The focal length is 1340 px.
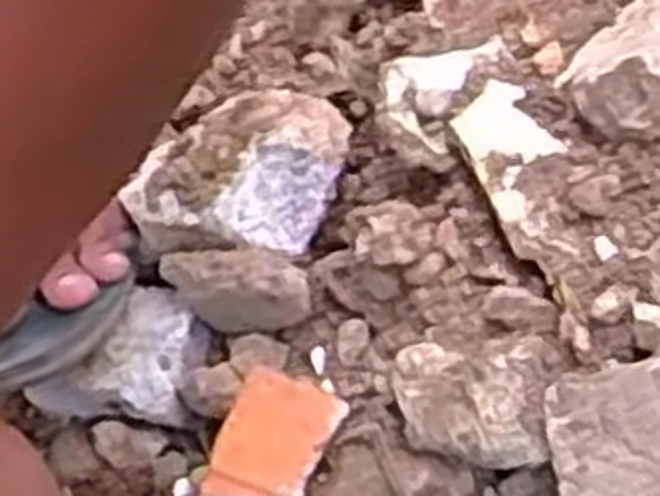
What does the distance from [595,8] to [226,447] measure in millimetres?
245

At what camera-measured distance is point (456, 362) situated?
1.713 feet

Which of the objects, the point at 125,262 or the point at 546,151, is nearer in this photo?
the point at 546,151

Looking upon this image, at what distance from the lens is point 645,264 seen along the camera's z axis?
499 mm

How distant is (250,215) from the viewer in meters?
0.599

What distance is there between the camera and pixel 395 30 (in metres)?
0.617

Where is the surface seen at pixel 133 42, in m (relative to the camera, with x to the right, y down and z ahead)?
(-0.042, -0.046, 0.316)

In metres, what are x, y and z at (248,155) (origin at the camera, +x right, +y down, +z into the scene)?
(-0.033, -0.039, 0.592)

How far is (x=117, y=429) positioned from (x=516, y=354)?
196mm

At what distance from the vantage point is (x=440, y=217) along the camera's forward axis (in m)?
0.553

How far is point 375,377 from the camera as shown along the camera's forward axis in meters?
0.574

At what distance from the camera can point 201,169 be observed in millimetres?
592

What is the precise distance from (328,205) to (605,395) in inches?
6.89

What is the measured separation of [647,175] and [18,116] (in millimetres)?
265

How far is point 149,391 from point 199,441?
0.103 feet

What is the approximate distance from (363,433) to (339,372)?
0.036 m

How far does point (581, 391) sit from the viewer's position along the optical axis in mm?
481

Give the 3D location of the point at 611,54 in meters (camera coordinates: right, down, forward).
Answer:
(0.111, -0.077, 0.524)

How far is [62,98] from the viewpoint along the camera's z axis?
32.8 centimetres
